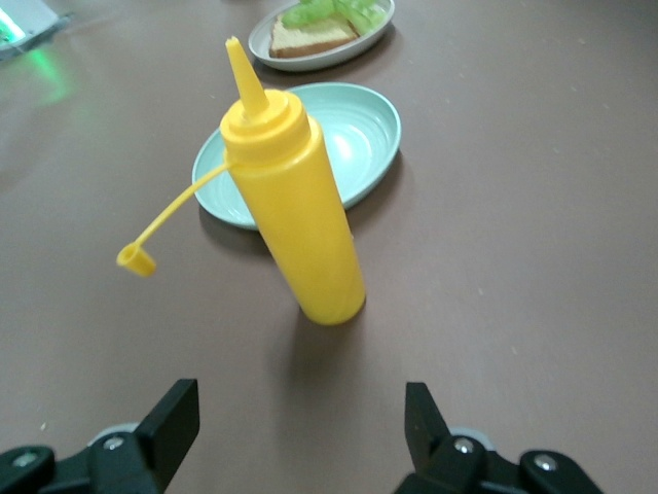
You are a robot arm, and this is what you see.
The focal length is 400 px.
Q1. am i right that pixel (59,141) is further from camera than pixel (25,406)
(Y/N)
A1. Y

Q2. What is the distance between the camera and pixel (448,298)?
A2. 26.1 cm

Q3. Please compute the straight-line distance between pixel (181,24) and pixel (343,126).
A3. 52.3 cm

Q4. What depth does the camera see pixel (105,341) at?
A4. 30.7 cm

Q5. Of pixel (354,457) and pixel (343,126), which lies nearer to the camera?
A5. pixel (354,457)

